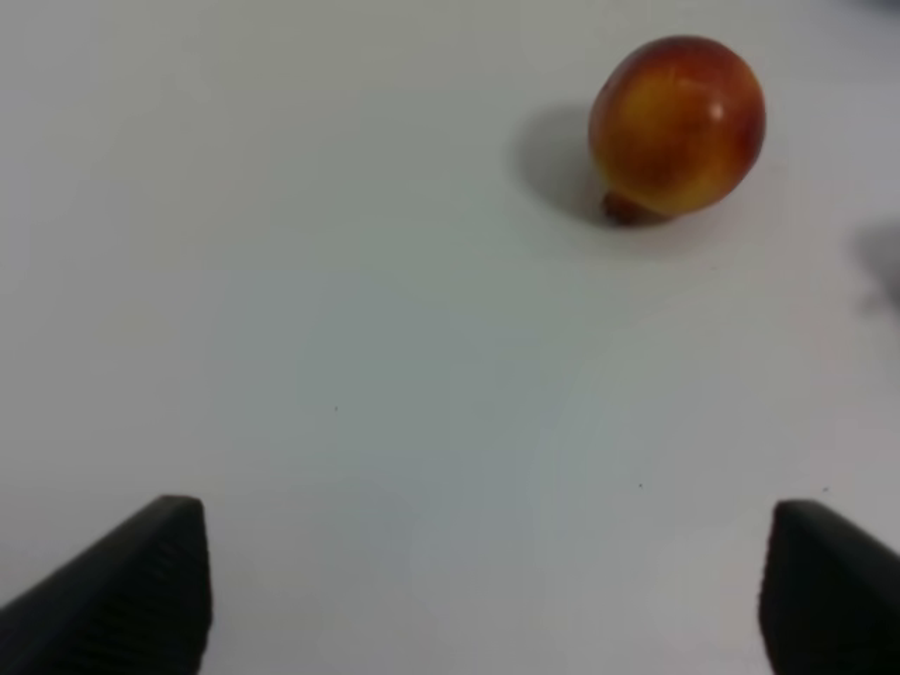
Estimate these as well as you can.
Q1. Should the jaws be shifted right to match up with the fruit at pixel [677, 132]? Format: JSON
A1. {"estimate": true}

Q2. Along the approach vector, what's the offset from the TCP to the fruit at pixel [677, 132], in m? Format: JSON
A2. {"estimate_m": 0.264}

